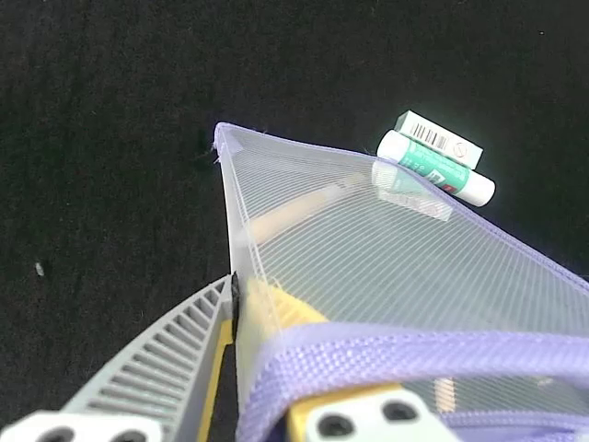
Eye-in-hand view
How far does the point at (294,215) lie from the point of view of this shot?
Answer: About 21.5 cm
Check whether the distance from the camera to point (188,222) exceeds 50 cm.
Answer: No
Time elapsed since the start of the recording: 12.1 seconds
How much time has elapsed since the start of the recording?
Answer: The elapsed time is 12.1 seconds.
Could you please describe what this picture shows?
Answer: A gripper holds a translucent mesh pouch with lavender edging above a black surface, on which a green-and-white tube and a small white box are lying.
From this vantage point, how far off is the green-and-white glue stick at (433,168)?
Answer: About 29.1 cm
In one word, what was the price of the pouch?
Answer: Unknown
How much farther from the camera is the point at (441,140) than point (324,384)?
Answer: About 21.1 cm
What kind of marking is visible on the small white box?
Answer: A barcode is printed on the small white box.
